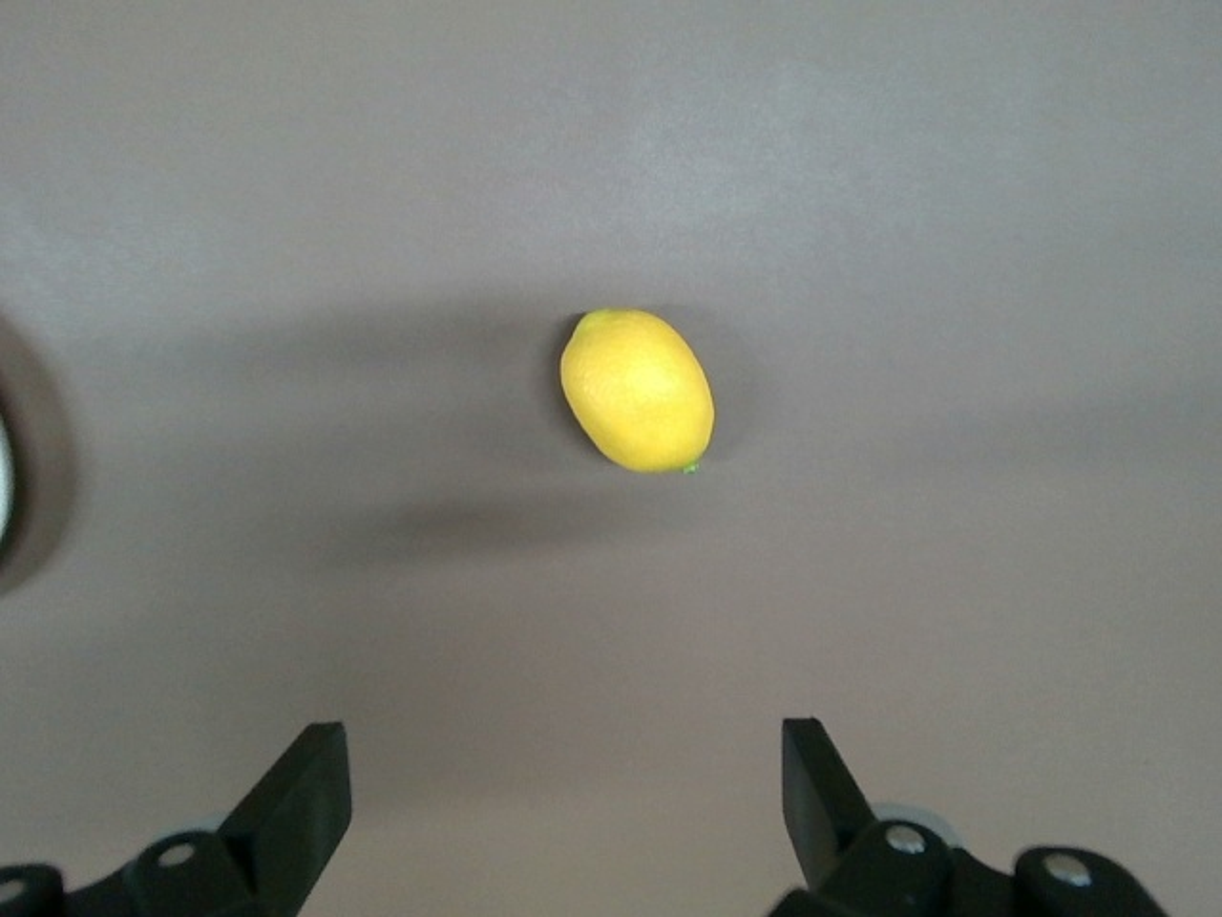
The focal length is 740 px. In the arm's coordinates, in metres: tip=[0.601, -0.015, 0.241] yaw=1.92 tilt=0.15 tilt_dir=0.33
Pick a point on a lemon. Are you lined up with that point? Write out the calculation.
Lemon: pixel (634, 383)
Going straight down, the gripper lands at: (592, 453)
Gap right in the image ~ 0.022 m
Gap up in the image ~ 0.048 m
Image right, in the arm's axes = (cos(yaw), sin(yaw)) = (cos(1.92), sin(1.92)) = (-0.342, 0.940)
Image up, in the arm's axes = (-sin(yaw), cos(yaw)) = (-0.940, -0.342)
Move = gap right * image right + gap up * image up = 0.022 * (-0.342, 0.940) + 0.048 * (-0.940, -0.342) = (-0.053, 0.004) m
New position = tip + move = (0.601, -0.015) + (-0.053, 0.004) = (0.548, -0.011) m
Distance to move = sqrt((-0.053)**2 + 0.004**2) = 0.053 m
Lined up (within 0.02 m)? 0.053 >= 0.02, so no
